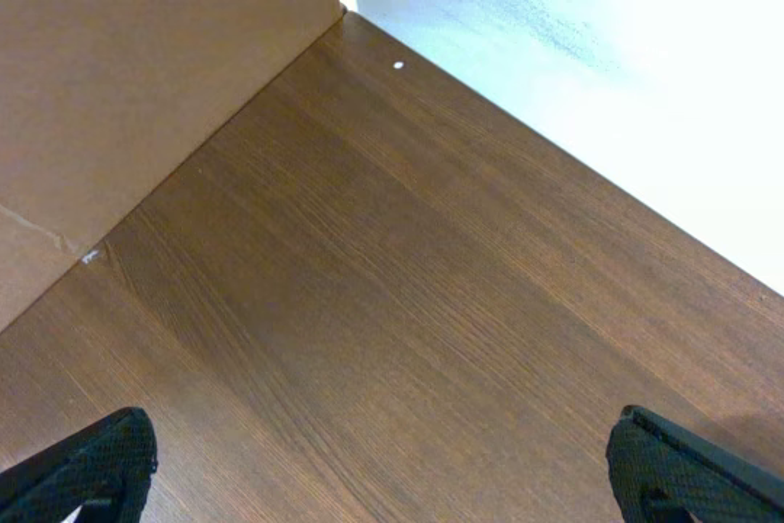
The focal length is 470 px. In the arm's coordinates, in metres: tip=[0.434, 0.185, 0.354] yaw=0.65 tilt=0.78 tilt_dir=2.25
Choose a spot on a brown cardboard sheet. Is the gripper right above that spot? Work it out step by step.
Brown cardboard sheet: at (80, 89)
Where the gripper would land: (398, 424)
Error right in the image ≈ -0.268 m
Error up in the image ≈ 0.262 m
Image right, in the arm's axes = (cos(yaw), sin(yaw)) = (cos(0.65), sin(0.65)) = (0.796, 0.605)
Image up, in the arm's axes = (-sin(yaw), cos(yaw)) = (-0.605, 0.796)
Move = error right × image right + error up × image up = -0.268 × (0.796, 0.605) + 0.262 × (-0.605, 0.796) = (-0.372, 0.046) m
Target = tip + move = (0.434, 0.185) + (-0.372, 0.046) = (0.062, 0.231) m
Length of the move = √((-0.372)² + 0.046²) = 0.375 m
Lined up (within 0.02 m)? 0.375 ≥ 0.02, so no
